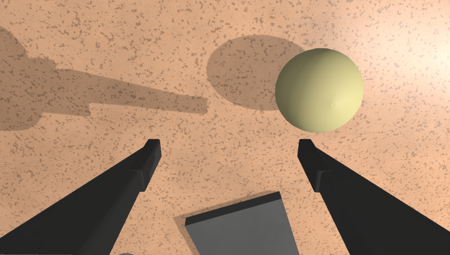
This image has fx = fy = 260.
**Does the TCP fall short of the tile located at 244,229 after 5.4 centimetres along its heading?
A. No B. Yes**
A

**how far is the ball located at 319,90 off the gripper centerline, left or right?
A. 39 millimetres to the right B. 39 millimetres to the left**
A

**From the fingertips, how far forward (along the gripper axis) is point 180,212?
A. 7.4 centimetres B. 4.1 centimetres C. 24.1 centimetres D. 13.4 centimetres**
B

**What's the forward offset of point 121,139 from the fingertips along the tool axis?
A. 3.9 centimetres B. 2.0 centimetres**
A

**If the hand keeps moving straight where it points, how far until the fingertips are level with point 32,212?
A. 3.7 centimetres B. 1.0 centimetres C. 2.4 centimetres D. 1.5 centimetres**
A

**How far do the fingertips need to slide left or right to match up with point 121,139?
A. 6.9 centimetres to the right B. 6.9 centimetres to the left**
B

